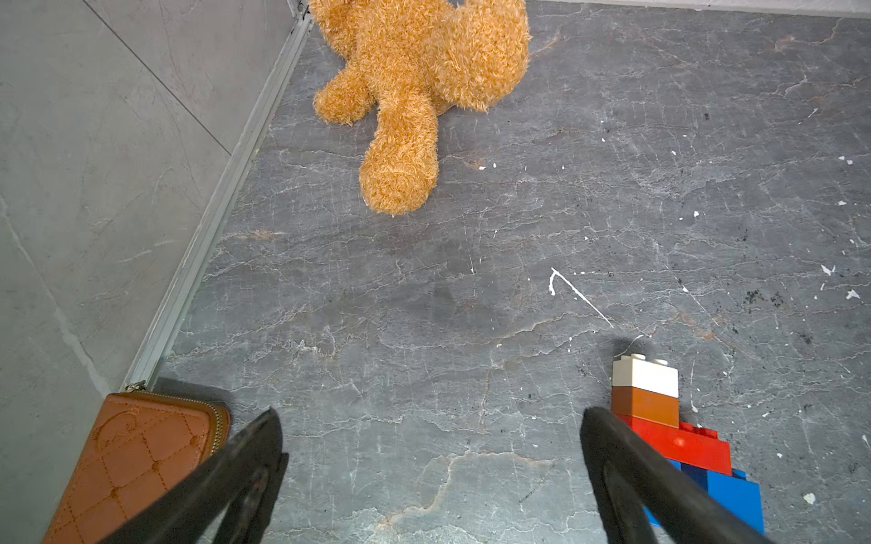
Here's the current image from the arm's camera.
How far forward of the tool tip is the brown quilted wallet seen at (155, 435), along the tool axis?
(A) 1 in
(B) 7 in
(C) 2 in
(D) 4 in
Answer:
D
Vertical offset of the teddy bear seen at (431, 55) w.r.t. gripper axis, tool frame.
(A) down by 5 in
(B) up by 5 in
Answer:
B
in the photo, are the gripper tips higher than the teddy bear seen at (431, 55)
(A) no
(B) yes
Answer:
A
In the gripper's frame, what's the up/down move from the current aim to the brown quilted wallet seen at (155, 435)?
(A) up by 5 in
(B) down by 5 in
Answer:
B
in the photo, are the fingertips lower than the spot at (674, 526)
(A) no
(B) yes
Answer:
A
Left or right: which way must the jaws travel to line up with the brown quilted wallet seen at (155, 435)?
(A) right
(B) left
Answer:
B
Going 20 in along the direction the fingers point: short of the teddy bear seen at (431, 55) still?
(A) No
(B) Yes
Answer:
A
